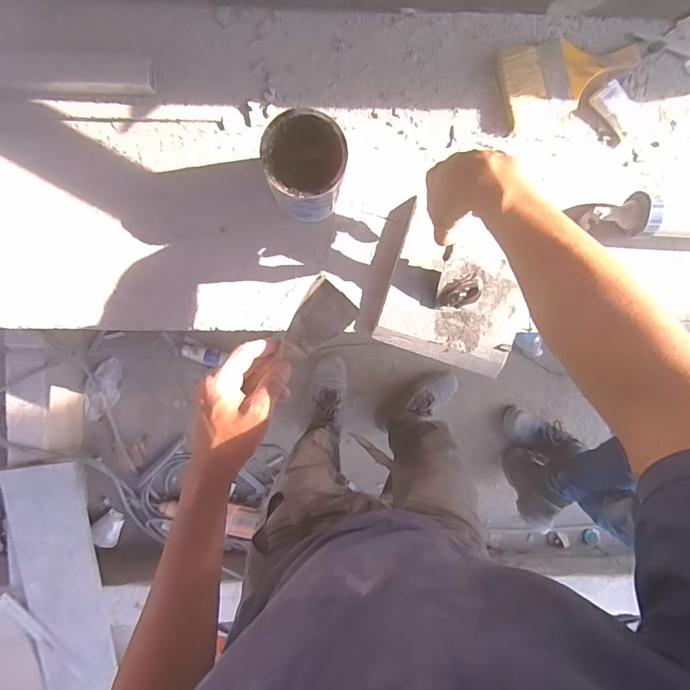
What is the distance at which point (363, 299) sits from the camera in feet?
2.033

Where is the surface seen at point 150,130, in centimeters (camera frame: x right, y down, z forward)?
(-27.7, -30.5, 59.5)

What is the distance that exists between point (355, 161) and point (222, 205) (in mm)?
202

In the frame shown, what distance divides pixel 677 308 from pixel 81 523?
4.960 ft

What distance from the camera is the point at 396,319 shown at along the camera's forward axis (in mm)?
599

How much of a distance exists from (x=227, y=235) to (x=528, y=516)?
116.8cm

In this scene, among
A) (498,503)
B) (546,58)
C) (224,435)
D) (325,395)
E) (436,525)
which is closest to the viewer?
(224,435)

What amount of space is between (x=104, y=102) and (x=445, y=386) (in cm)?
113.4

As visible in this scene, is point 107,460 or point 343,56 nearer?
point 343,56

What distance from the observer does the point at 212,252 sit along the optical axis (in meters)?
0.608

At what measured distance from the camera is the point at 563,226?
1.098 feet

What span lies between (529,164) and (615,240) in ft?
0.549

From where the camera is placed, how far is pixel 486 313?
604 mm

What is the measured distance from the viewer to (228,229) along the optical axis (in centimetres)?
60.7

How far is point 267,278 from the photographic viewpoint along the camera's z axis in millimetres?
611

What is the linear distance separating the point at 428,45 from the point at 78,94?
494 mm

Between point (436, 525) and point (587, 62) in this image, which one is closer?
point (436, 525)

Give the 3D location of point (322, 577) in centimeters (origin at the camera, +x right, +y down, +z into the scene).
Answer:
(-1.8, 18.7, 33.6)

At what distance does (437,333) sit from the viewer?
0.603 meters

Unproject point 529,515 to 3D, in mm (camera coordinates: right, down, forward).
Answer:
(547, 504, 1237)

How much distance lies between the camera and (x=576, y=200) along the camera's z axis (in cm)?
63.5

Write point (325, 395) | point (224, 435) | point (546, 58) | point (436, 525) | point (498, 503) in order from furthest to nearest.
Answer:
point (498, 503)
point (325, 395)
point (546, 58)
point (436, 525)
point (224, 435)

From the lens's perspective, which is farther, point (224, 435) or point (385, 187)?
point (385, 187)
